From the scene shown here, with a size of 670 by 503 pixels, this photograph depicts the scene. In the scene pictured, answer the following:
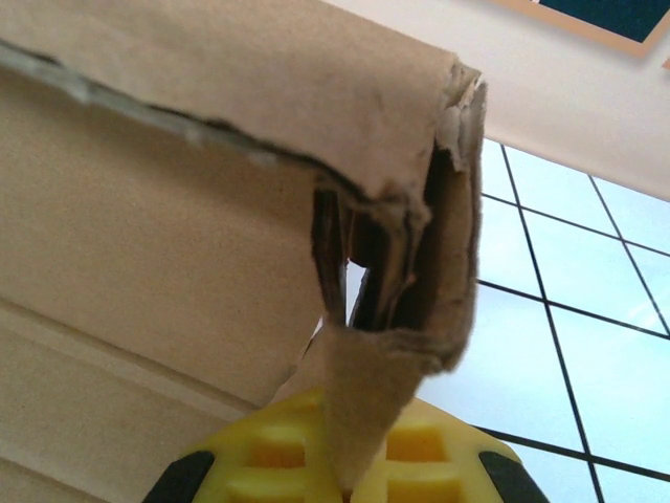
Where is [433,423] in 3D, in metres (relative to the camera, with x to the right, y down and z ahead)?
(0.017, 0.029, 0.071)

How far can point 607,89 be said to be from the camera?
399 millimetres

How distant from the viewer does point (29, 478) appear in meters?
0.143

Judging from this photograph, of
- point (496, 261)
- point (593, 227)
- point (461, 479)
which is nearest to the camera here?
point (461, 479)

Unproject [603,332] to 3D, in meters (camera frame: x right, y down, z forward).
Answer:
(0.177, 0.051, 0.270)

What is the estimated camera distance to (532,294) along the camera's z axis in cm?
27.5

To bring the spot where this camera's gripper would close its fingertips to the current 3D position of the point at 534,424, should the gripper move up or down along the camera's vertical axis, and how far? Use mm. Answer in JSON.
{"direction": "down", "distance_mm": 52}

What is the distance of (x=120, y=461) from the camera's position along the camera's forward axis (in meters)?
0.151

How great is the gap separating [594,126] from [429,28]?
20.1cm

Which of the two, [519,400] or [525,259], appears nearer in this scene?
[519,400]

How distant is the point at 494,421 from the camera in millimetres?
205

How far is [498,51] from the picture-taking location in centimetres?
38.6

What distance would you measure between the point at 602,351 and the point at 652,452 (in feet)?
0.195

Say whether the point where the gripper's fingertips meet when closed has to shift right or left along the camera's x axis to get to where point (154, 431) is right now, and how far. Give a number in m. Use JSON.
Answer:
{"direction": "left", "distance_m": 0.071}

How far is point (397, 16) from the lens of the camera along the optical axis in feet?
1.231

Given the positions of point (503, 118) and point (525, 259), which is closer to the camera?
point (525, 259)

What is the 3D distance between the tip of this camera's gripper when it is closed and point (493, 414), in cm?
14.6

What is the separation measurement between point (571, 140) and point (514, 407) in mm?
339

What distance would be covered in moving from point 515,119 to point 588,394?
0.971ft

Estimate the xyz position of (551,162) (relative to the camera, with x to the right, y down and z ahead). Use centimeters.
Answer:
(21.8, -9.3, 41.4)

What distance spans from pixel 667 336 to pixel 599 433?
0.397 feet

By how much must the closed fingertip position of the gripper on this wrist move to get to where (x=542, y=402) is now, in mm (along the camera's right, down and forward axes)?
(110, 45, 128)

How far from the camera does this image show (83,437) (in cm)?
15.4

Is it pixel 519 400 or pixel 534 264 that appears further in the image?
pixel 534 264

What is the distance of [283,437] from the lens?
7.1 centimetres

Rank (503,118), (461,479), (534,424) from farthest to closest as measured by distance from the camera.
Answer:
(503,118)
(534,424)
(461,479)

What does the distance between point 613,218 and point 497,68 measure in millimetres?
178
